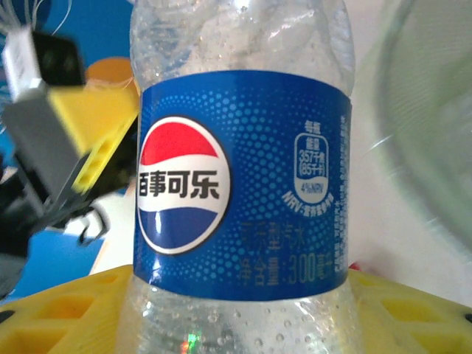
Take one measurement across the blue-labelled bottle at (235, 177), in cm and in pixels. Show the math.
Physical size ≈ 5.8 cm
Edge pixels: (137, 177), (347, 177)
Apparent size = 347 - 137 = 210 px
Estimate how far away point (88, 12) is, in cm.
55.5
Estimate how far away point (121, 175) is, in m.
0.234
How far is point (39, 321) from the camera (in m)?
0.060
